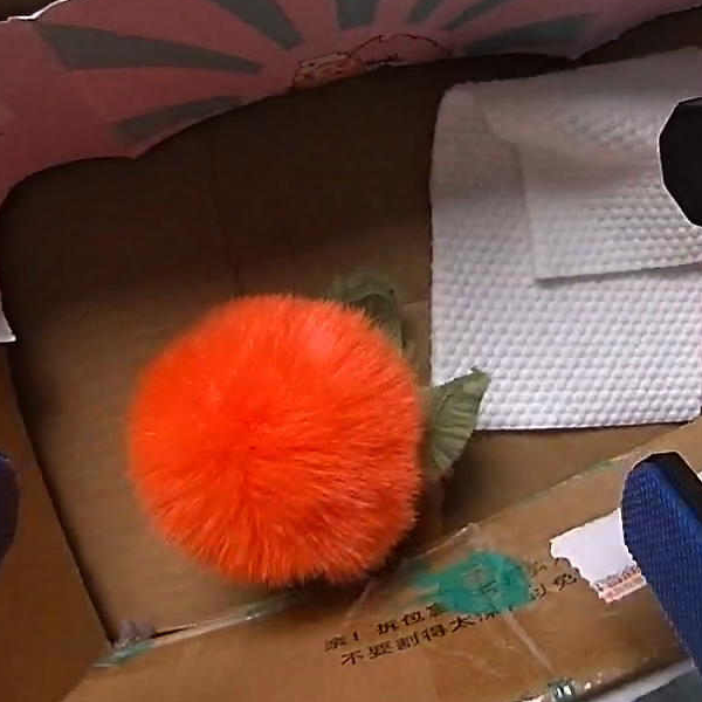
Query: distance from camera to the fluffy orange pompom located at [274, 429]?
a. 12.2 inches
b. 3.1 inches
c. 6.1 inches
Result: c
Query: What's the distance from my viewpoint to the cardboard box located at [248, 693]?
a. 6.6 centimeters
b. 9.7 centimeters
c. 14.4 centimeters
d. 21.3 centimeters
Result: c
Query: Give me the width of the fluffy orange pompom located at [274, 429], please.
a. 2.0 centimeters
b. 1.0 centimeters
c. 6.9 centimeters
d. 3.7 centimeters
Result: c
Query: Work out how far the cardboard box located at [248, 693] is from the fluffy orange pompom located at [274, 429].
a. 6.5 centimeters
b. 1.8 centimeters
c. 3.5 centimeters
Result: a
